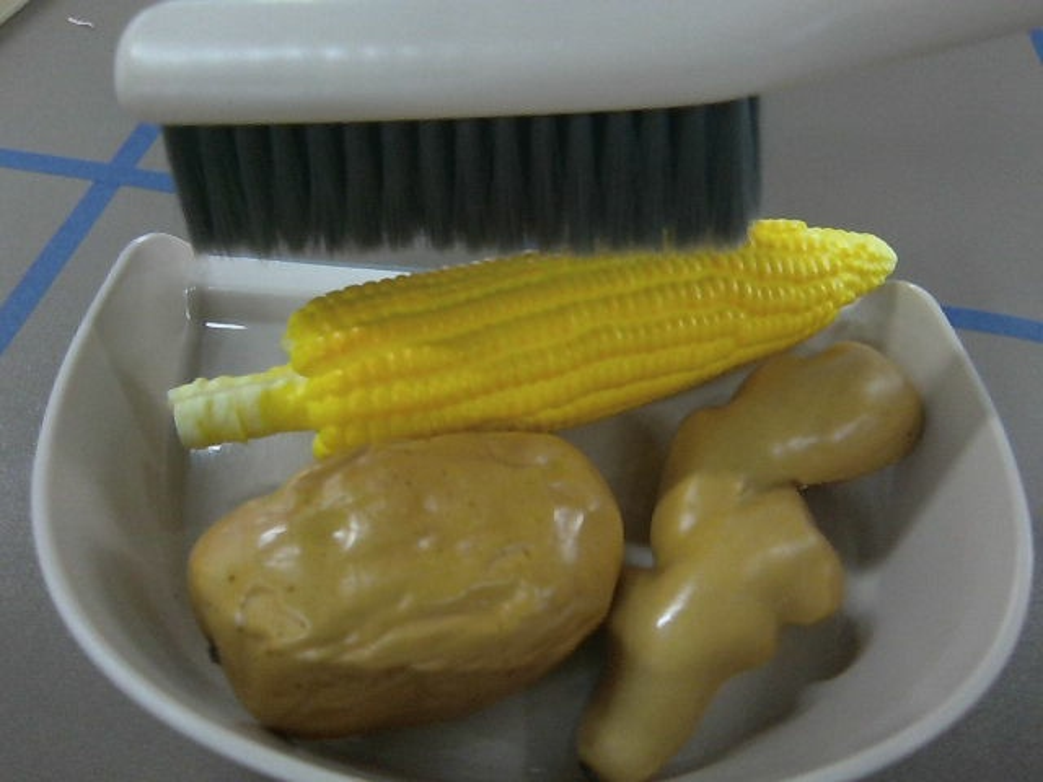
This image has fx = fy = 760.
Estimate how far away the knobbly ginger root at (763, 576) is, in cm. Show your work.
Physical span ≈ 4.7 cm
Endpoints: (652, 524), (835, 610)
Apparent span = √((835 − 652)² + (610 − 524)²) = 202 px
Distance from the camera = focal length × physical span / apparent span = 760 × 4.7 / 202 = 17.7 cm
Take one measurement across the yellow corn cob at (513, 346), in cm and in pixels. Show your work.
Physical span ≈ 18.1 cm
Endpoints: (169, 399), (869, 292)
Apparent span = √((869 − 169)² + (399 − 292)²) = 708 px
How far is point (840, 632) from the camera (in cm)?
19.8
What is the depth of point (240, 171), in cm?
12.8
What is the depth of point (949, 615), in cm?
17.3
